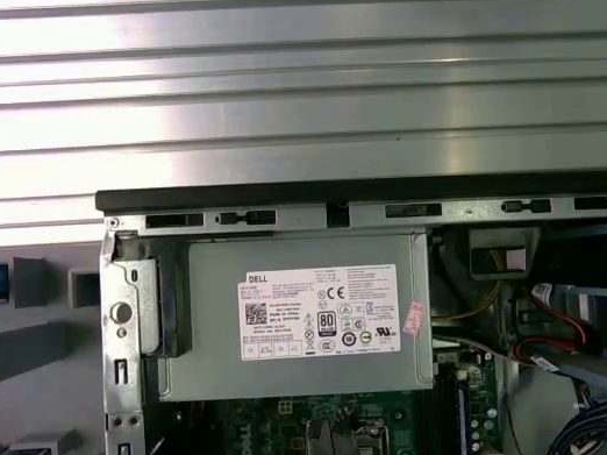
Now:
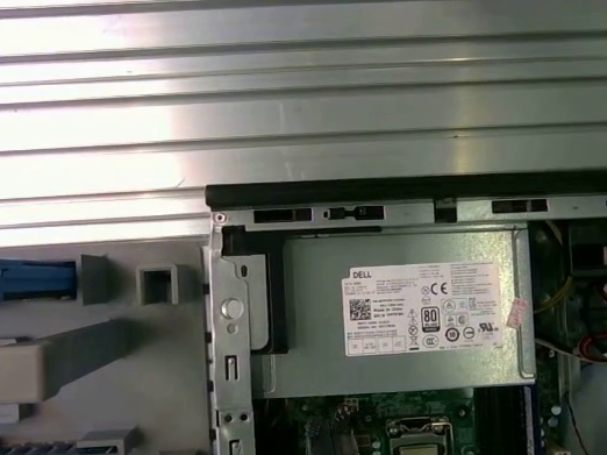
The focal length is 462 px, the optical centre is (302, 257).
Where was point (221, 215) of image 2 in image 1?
[114, 220]
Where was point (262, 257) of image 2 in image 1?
[152, 262]
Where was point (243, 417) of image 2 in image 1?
[133, 420]
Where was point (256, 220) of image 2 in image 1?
[148, 225]
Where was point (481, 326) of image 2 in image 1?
[379, 330]
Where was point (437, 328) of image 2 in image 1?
[334, 333]
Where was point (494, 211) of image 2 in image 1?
[388, 215]
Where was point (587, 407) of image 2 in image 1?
[526, 410]
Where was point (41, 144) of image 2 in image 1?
out of view
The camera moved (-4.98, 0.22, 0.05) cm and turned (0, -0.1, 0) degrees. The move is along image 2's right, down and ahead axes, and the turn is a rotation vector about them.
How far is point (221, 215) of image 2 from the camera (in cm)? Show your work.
In image 1: (114, 220)
Lens distortion: small
Without the rotation = (114, 220) rotated by (0, 0.1, 0) degrees = (115, 220)
Shift in x = 115 - 221 = -106 px
Pixels from centre = 115 - 302 = -187 px
Depth = (focal length * move right - pixels from centre * move ahead) / shift = (462 * (-4.98) - (-187) * 0.05) / (-106) = (-2300.76 - (-9.35)) / (-106) = -2291.41 / (-106) = 21.6 cm
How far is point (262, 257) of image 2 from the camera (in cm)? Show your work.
In image 1: (152, 262)
Lens distortion: small
Without the rotation = (152, 262) rotated by (0, 0.1, 0) degrees = (153, 262)
Shift in x = 153 - 262 = -109 px
Pixels from centre = 153 - 302 = -149 px
Depth = (focal length * move right - pixels from centre * move ahead) / shift = (462 * (-4.98) - (-149) * 0.05) / (-109) = (-2300.76 - (-7.45)) / (-109) = -2293.31 / (-109) = 21.0 cm
